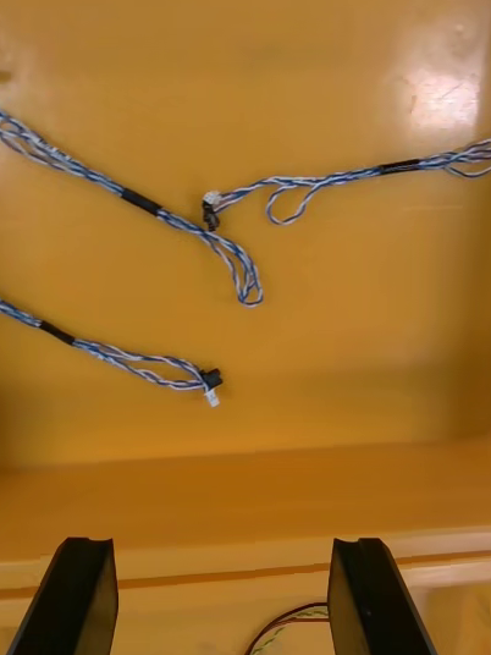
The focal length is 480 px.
camera to the spot at pixel <167, 337> distance pls
A) 0.166 m
B) 0.111 m
C) 0.248 m
D) 0.371 m
C
What is the direct line distance between the spot at pixel <141, 289> and the spot at pixel <149, 109>?
A) 0.039 m
B) 0.084 m
C) 0.123 m
D) 0.057 m
B
What depth would a depth sensor at the camera report for the spot at pixel <149, 109>?
A) 0.309 m
B) 0.213 m
B
The spot at pixel <141, 289>: more than 0.42 m from the lens or not?
A) Yes
B) No
B
How far back from the lens is the spot at pixel <3, 384>?
A) 0.247 m
B) 0.797 m
C) 0.443 m
D) 0.137 m
A
In this photo, does the spot at pixel <134, 474> lie less than 0.55 m from the point the shot was taken from?
A) Yes
B) No
A
Is the spot at pixel <222, 201> more than 0.1 m from where the picture was taken?
A) Yes
B) No
A
Taking 0.17 m as the threshold, is the spot at pixel <489, 83> beyond it from the camera?
A) No
B) Yes
B
